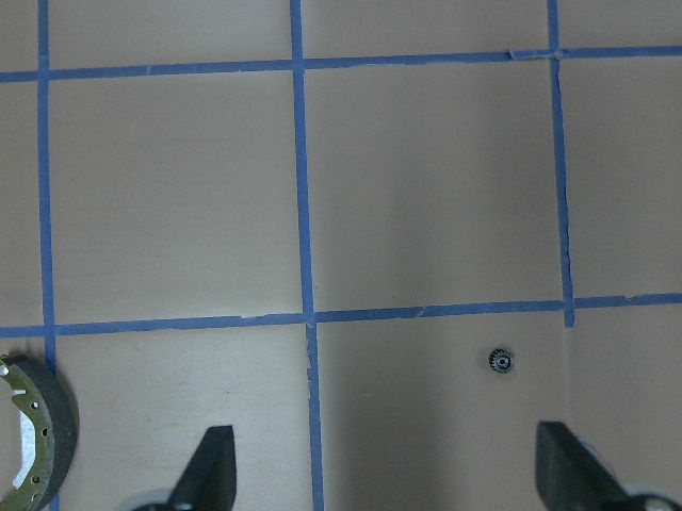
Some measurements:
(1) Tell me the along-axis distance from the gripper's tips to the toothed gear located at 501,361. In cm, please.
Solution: Looks like 29.4 centimetres.
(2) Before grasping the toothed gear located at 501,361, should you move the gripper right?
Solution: yes
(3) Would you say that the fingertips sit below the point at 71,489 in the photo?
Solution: No.
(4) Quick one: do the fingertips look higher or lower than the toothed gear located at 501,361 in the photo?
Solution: In the photo, the fingertips appear lower than the toothed gear located at 501,361.
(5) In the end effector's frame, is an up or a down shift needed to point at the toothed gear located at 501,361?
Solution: Shift down.
